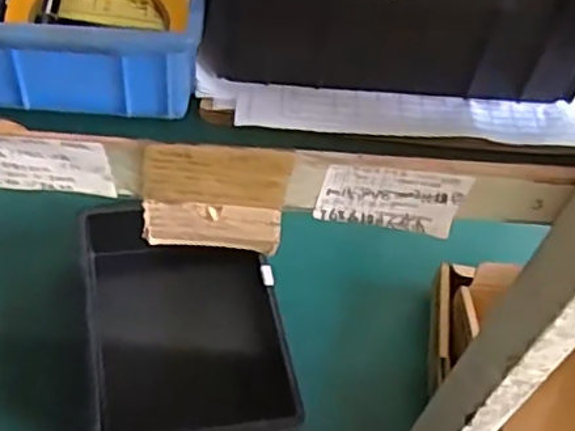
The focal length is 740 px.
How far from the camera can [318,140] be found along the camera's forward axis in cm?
40.2

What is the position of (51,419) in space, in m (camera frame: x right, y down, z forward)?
(-0.243, 0.213, 0.731)

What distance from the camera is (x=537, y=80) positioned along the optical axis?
406 millimetres

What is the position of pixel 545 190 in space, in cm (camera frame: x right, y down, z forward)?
(14.0, -1.3, 43.7)

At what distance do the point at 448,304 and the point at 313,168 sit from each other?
455 mm

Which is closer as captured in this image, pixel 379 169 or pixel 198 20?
pixel 198 20

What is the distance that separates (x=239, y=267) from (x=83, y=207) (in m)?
0.194

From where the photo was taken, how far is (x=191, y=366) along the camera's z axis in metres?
0.838

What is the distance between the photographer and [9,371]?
76.5 cm

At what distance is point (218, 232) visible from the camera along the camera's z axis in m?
0.463

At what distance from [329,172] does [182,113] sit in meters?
0.088

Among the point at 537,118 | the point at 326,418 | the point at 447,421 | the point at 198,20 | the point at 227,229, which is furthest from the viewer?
the point at 326,418

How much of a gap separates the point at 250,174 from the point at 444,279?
0.474 metres

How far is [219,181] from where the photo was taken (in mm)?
420

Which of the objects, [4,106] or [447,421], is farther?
[447,421]

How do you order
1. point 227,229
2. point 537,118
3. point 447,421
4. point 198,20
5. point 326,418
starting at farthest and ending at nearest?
1. point 326,418
2. point 447,421
3. point 227,229
4. point 537,118
5. point 198,20

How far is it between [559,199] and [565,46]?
88mm

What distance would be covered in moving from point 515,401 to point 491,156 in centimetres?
18.9

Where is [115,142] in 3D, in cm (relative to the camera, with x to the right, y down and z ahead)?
(-9.4, -4.1, 39.9)

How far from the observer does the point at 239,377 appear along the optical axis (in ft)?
2.806

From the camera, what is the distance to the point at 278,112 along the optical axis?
402 millimetres

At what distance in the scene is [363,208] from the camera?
17.52 inches
